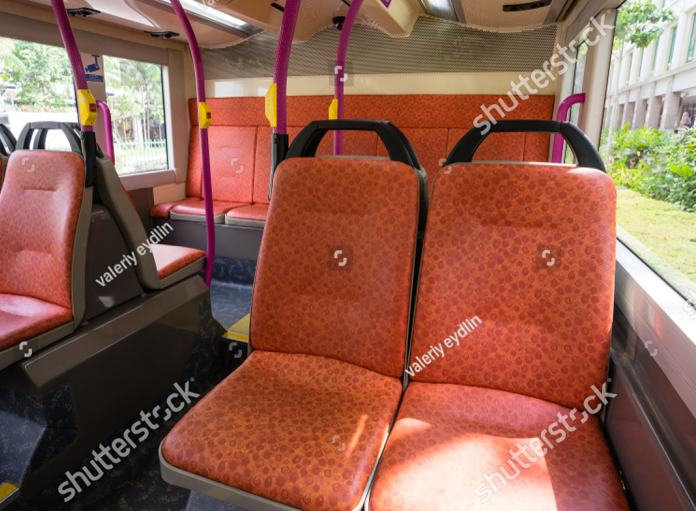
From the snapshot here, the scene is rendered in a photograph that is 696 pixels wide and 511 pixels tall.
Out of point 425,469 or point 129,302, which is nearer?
point 425,469

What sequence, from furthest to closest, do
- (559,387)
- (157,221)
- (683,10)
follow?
(157,221) → (683,10) → (559,387)

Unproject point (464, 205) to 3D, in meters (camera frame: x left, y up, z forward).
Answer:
(-0.36, 0.15, 1.45)

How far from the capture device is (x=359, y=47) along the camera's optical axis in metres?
4.69

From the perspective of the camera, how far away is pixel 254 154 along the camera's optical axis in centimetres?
494

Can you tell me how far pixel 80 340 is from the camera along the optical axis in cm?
193

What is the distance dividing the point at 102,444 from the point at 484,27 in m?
4.40

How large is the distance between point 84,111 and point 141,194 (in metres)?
2.71

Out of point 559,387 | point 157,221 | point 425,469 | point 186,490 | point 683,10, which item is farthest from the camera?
point 157,221

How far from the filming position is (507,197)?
1409mm

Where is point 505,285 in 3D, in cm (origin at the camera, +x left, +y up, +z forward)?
(-47, -9, 140)

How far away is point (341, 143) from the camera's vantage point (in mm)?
2774

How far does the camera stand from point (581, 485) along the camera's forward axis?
3.31 ft

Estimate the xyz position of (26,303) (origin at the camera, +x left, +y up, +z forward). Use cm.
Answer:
(145, -22, 202)

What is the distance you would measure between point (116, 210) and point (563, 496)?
2.13m

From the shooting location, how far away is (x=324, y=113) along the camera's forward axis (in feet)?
15.9

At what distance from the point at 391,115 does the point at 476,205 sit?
3455mm

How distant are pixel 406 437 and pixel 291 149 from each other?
1079 millimetres

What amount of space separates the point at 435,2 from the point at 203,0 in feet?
6.25

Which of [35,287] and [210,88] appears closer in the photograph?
[35,287]

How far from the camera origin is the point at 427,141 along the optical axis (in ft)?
14.8

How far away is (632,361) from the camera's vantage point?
4.14 feet

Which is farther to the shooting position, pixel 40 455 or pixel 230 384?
pixel 40 455
